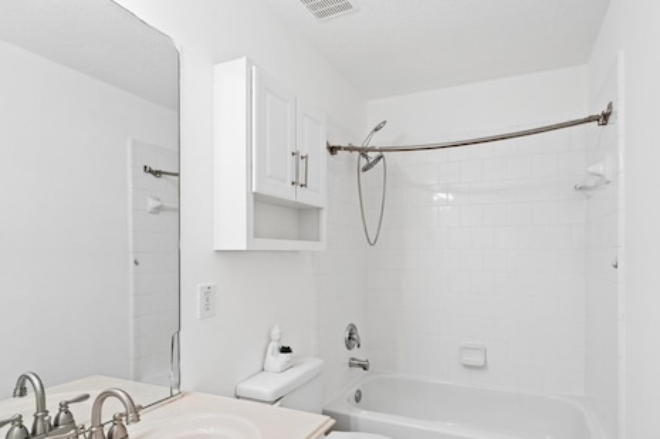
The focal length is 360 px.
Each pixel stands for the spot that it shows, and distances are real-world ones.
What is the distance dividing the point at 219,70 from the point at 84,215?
2.51 ft

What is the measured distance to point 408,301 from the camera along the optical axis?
2608 millimetres

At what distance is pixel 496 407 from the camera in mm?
2183

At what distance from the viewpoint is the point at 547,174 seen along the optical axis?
7.30ft

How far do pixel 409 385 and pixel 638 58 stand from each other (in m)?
2.26

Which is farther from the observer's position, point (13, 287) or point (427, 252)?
point (427, 252)

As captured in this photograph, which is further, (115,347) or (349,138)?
(349,138)

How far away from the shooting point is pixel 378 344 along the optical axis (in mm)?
2669

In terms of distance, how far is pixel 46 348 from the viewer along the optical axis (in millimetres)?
978

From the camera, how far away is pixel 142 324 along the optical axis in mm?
1202

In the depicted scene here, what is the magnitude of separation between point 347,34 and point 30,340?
6.28ft

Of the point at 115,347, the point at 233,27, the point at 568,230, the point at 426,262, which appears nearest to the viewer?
the point at 115,347

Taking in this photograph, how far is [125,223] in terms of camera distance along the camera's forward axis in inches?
46.6

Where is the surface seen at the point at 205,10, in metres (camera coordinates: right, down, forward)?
(-0.45, -0.78, 1.54)

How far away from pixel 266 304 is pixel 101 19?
117cm

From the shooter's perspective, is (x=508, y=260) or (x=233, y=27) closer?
(x=233, y=27)

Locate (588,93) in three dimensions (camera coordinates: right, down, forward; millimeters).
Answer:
(1639, -792, 2152)

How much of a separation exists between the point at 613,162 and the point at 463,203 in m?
1.05

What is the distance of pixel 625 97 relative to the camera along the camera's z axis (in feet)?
4.51

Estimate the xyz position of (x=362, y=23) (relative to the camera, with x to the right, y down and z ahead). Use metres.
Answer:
(0.19, -1.01, 1.99)

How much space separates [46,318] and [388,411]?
2171 mm

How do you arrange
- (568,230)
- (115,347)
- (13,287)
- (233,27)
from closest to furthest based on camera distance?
(13,287), (115,347), (233,27), (568,230)

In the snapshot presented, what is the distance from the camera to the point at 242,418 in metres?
1.06
